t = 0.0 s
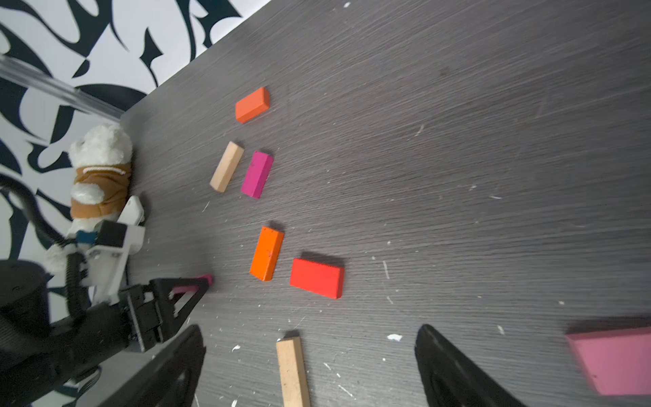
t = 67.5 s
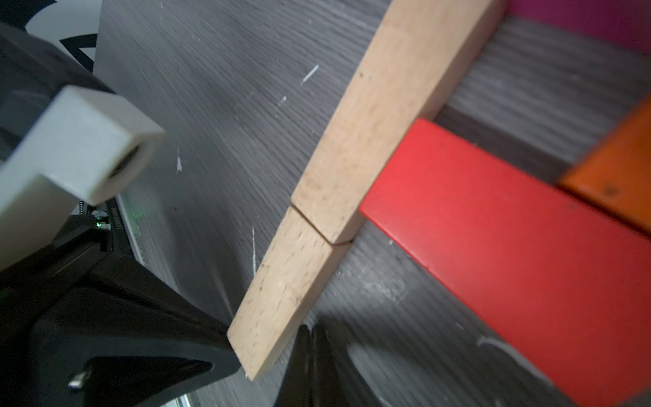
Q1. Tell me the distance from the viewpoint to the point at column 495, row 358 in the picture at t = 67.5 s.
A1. 6.1 centimetres

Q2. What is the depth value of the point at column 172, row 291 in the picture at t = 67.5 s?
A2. 11.8 centimetres

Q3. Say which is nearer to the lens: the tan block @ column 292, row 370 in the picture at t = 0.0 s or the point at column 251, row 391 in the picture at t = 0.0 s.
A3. the tan block @ column 292, row 370 in the picture at t = 0.0 s

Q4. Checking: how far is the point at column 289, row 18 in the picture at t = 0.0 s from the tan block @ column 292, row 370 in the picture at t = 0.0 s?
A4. 47.5 centimetres

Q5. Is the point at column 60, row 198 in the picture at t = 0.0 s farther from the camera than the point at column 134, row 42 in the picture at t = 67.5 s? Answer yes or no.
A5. yes

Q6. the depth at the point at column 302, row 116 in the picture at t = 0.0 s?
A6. 32.2 centimetres

